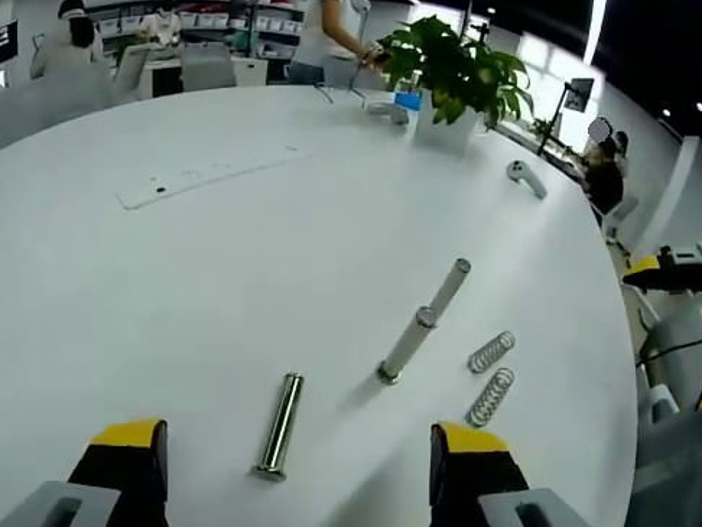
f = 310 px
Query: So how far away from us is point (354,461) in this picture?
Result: About 13.5cm from the camera.
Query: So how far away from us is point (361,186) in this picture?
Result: About 38.5cm from the camera.
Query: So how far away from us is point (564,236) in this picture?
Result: About 50.8cm from the camera.
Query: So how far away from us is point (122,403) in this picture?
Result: About 11.8cm from the camera.
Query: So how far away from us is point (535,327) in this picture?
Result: About 26.1cm from the camera.
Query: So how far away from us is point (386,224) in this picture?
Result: About 32.5cm from the camera.
